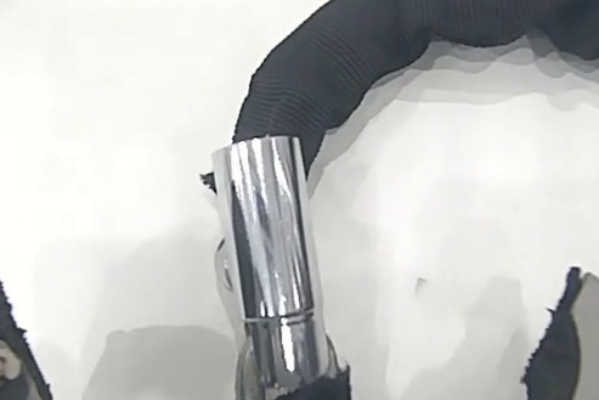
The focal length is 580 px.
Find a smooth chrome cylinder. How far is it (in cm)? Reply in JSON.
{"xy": [260, 179], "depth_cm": 11.4}
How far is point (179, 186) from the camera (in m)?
0.157
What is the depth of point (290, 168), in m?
0.116
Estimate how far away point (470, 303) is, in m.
0.133
